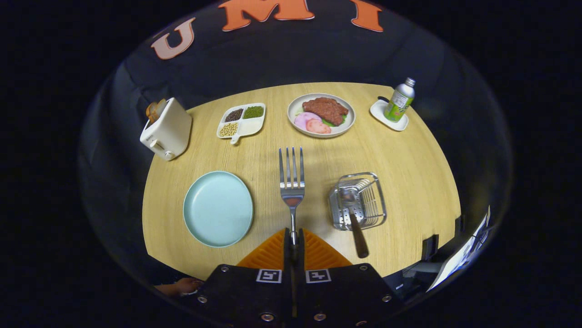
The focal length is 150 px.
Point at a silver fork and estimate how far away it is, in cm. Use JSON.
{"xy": [298, 194], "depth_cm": 15.1}
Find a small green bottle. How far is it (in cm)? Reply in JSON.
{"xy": [403, 96], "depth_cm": 29.2}
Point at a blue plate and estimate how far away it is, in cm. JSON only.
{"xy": [217, 201], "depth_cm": 34.4}
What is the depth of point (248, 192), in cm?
31.9
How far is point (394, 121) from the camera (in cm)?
40.3
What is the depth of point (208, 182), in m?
0.362
